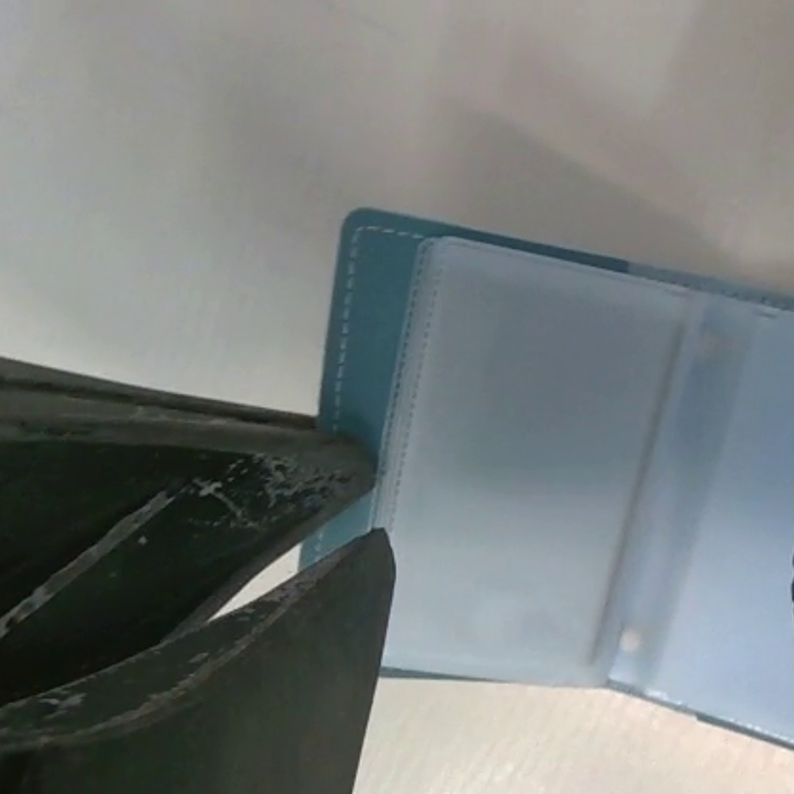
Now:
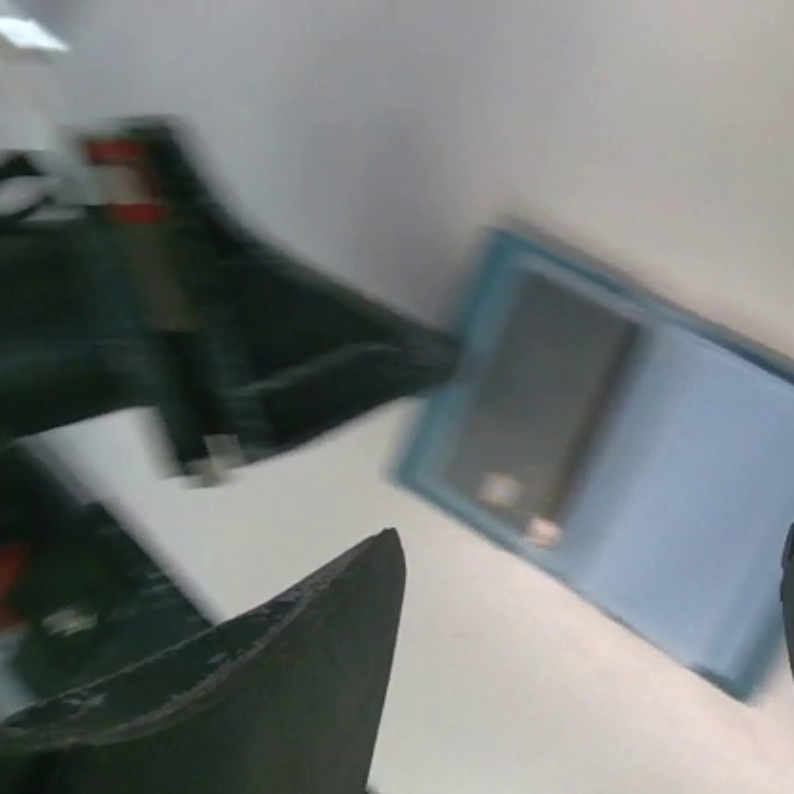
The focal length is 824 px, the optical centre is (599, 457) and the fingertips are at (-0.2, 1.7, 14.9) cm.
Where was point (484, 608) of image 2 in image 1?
[522, 762]
